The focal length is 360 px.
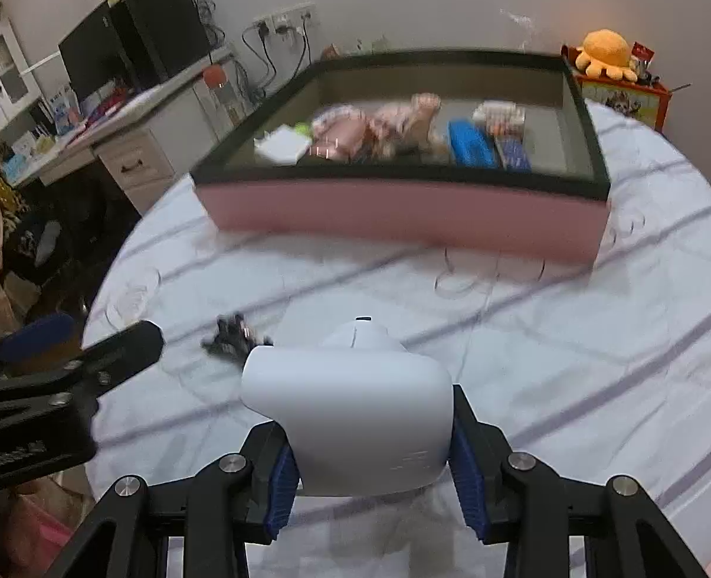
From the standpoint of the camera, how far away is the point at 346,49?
1060 mm

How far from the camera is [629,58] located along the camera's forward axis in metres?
0.648

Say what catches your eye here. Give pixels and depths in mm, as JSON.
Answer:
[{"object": "hair clip", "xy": [233, 342], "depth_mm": 197}, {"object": "orange plush toy", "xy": [608, 53], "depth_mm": 647}, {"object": "white plug adapter", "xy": [349, 419], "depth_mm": 88}]

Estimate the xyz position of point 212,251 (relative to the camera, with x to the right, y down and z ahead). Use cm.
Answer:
(-11.3, -3.0, 27.1)

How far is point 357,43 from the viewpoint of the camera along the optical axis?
1031mm

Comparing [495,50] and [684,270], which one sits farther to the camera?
[495,50]

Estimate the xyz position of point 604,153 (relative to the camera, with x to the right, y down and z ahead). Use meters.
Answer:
(0.209, -0.118, 0.240)

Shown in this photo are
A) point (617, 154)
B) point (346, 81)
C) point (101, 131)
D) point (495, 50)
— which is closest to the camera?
point (617, 154)

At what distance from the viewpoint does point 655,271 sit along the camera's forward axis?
0.164 metres

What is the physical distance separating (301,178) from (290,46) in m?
1.190

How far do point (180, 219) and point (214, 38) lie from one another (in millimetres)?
1245

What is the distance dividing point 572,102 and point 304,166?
0.231m

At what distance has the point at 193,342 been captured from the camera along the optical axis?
215 millimetres

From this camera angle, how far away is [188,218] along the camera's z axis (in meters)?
0.313

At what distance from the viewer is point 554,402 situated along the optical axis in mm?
140

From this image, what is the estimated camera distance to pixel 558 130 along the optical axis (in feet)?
0.890

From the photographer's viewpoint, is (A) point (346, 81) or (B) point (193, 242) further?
(A) point (346, 81)

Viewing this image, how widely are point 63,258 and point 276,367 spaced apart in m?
1.801
